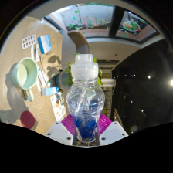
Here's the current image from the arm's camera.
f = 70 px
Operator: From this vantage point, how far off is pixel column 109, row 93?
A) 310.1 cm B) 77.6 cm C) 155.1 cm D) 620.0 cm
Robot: D) 620.0 cm
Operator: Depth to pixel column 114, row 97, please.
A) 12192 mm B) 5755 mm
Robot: B) 5755 mm
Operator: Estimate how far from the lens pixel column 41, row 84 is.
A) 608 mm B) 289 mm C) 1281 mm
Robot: B) 289 mm
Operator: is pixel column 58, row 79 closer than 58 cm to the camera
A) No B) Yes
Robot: B) Yes
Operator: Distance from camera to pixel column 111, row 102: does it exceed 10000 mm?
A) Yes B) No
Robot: B) No
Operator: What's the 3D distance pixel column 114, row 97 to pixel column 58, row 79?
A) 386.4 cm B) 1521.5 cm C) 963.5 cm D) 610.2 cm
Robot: D) 610.2 cm
